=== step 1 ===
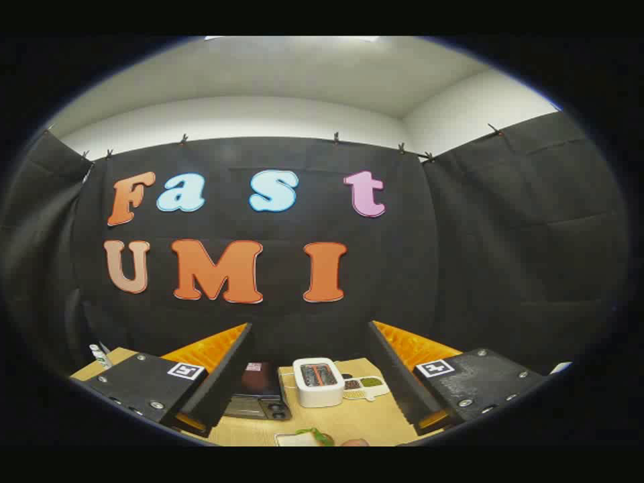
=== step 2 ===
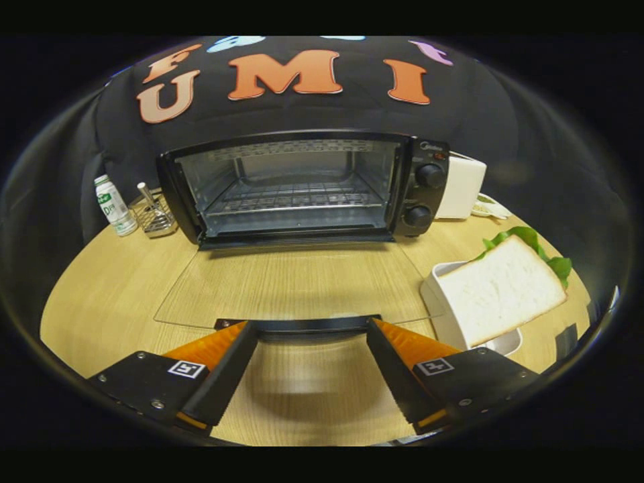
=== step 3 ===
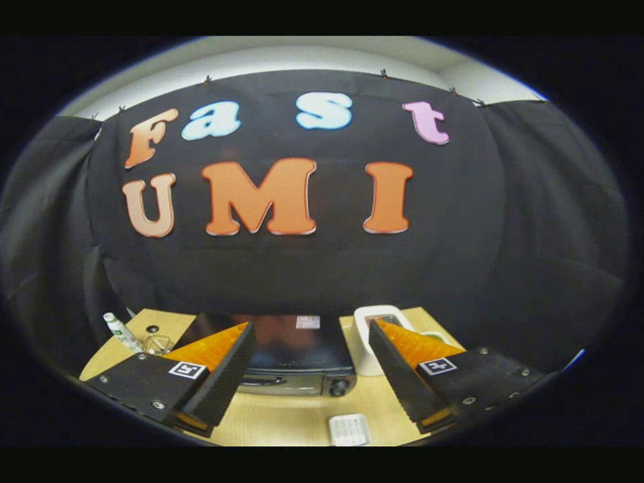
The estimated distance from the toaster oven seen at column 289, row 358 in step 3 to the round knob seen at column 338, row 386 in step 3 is five inches.
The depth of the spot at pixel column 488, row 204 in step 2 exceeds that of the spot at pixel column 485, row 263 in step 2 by nine inches.
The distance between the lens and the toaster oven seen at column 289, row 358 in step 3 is sixteen inches.
